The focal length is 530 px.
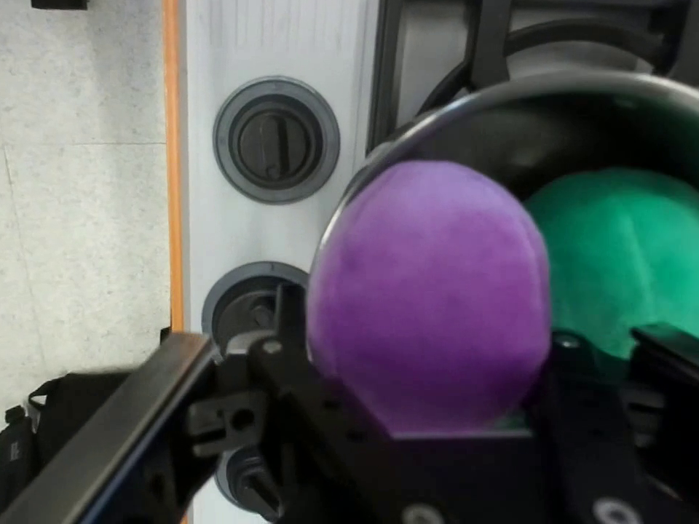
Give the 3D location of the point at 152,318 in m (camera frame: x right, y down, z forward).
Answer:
(-0.353, 0.101, 0.931)

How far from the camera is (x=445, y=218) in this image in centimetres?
11.9

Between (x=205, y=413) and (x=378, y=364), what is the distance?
39 millimetres

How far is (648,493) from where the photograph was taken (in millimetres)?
78

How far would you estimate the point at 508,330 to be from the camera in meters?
0.12

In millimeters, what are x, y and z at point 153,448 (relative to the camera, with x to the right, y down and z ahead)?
(-36, 35, 96)

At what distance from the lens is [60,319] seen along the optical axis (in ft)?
3.06

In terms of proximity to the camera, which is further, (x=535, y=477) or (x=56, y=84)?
(x=56, y=84)

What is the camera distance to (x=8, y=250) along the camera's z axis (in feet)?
2.92

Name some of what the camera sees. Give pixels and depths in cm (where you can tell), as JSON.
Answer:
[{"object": "purple plush ball", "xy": [428, 284], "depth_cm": 11.9}, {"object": "green plush ball", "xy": [636, 255]}]

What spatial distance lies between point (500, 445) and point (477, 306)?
0.104 feet

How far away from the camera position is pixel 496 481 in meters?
0.09

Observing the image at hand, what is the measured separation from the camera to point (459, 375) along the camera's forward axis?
12.0 cm

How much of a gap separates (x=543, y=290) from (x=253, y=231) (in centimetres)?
12.4

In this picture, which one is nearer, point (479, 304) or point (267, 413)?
point (267, 413)

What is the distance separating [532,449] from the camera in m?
0.10

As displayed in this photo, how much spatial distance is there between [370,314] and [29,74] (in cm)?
90.5

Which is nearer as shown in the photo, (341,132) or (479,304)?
(479,304)
